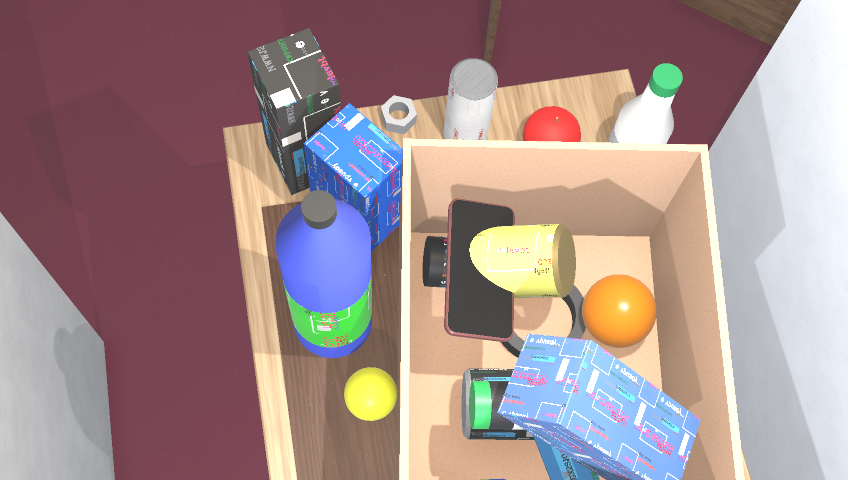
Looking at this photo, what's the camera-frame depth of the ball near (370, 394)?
Around 112.0 cm.
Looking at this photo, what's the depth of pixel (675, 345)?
Around 113.8 cm.
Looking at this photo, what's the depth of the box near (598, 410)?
Around 92.2 cm.
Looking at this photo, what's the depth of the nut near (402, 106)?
Around 130.6 cm.
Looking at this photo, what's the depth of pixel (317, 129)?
Around 115.4 cm.
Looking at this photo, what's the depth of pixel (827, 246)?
Around 133.1 cm.
